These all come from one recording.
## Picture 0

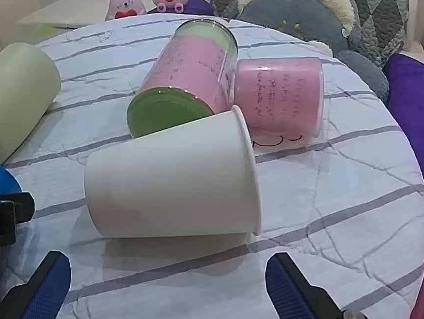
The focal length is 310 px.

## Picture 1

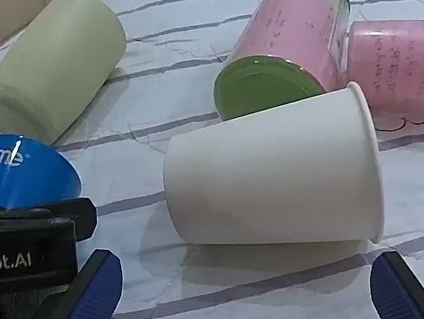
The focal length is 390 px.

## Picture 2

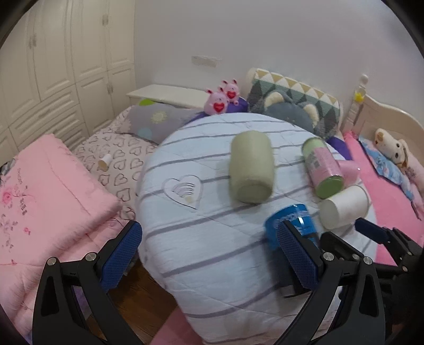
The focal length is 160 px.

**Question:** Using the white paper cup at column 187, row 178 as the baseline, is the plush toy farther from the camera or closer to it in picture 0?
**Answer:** Farther

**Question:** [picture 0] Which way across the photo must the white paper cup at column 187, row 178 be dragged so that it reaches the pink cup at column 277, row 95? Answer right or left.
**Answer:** Right

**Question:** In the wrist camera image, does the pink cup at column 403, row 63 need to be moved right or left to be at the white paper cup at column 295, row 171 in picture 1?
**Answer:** Left

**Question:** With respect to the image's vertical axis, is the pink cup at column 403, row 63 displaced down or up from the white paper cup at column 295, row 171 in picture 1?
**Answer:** Up

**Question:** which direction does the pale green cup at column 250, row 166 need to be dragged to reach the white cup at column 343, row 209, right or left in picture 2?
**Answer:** Right

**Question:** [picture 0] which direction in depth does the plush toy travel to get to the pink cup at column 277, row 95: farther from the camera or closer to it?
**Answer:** Closer

